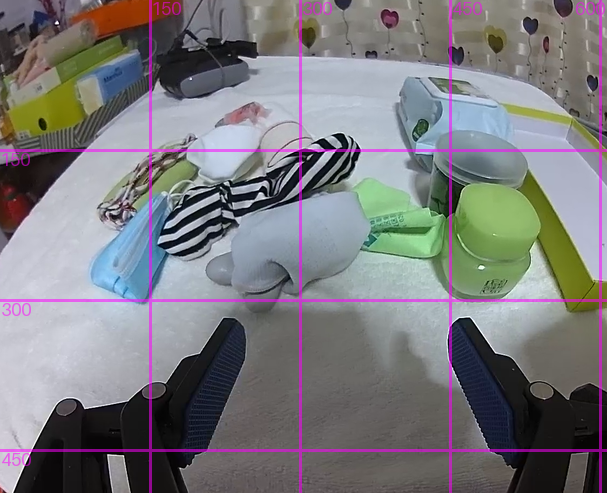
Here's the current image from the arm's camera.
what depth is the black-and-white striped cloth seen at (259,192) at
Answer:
7.9 inches
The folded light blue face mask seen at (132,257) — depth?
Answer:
7.8 inches
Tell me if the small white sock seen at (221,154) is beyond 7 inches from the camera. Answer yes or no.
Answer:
Yes
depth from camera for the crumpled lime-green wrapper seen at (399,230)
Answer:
8.2 inches
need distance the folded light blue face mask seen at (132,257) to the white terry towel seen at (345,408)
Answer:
6.2 inches
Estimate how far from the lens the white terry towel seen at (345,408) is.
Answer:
6.0 inches
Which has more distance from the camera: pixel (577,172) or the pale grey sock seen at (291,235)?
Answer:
Pixel (577,172)
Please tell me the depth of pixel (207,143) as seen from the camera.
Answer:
10.5 inches
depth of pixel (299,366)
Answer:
6.7 inches
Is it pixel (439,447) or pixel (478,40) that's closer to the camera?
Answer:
Pixel (439,447)
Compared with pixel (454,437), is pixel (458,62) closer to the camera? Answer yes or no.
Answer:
No
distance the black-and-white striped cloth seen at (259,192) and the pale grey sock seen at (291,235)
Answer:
1.6 inches
